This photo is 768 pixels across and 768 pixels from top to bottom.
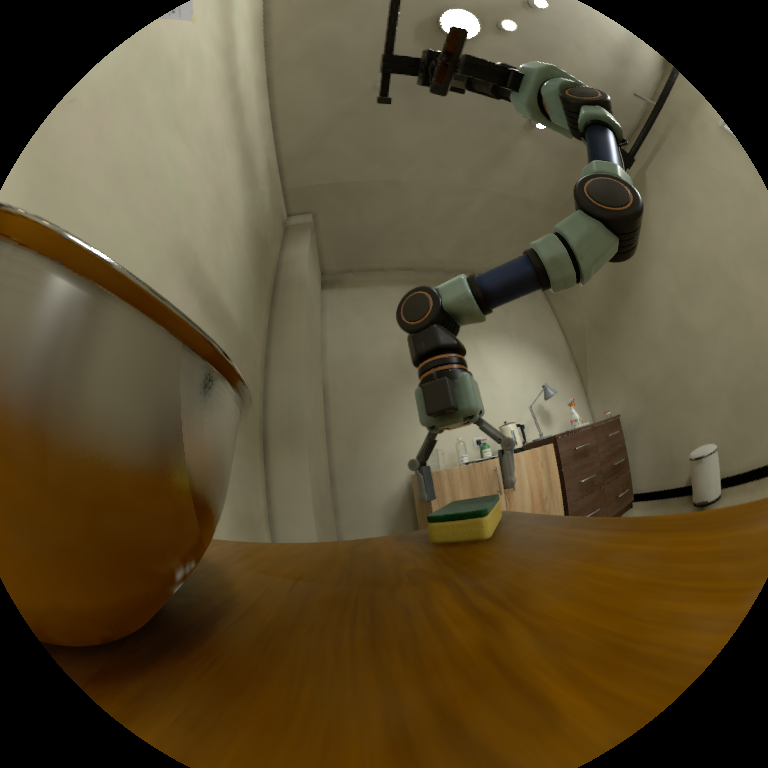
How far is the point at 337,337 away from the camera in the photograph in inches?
82.54

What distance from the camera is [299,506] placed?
0.967 metres

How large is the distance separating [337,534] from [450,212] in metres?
2.632

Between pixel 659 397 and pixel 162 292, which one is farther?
pixel 659 397

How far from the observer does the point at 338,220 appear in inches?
70.10

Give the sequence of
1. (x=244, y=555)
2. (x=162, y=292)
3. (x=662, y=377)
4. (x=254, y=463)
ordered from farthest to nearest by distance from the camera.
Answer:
(x=662, y=377)
(x=254, y=463)
(x=162, y=292)
(x=244, y=555)

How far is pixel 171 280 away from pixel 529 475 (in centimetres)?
185.0

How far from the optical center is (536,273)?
0.807 feet

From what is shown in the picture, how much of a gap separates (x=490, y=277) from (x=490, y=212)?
219.0 cm

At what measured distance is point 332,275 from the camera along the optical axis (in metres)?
2.350

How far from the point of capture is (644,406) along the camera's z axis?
1.389 meters

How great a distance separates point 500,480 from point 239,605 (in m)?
1.505

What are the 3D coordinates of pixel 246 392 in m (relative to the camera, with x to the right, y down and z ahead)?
(-0.064, 0.004, 0.110)

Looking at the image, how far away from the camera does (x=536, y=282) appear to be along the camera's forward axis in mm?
253

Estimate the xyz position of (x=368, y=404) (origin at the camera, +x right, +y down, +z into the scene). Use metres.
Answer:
(-0.115, 0.152, 1.911)

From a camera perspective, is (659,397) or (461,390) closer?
(461,390)

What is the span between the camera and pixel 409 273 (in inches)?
96.03

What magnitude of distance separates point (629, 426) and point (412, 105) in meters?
2.977

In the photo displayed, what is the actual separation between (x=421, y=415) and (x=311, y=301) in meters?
1.513

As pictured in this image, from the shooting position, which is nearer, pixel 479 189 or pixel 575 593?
pixel 575 593

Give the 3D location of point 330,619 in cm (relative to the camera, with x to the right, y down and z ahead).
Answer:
(-2.8, 12.5, 9.6)

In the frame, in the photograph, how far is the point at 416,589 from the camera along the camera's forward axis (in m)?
0.128

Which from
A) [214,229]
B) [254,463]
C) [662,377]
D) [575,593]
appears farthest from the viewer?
[662,377]
